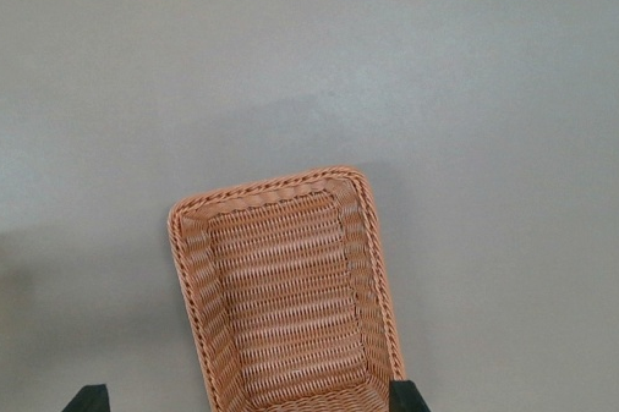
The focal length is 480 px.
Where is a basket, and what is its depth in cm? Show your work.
Pixel: (280, 265)
Opposite edges: (194, 332), (388, 292)
Span in pixels = √((388 - 194)² + (332 - 292)²) = 198 px
Actual span ≈ 24.1 cm
Depth = focal length × actual span / span in pixels = 480 × 24.1 / 198 = 58.4 cm
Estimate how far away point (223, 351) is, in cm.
61.6
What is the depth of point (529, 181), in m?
0.602
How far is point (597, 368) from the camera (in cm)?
63.6
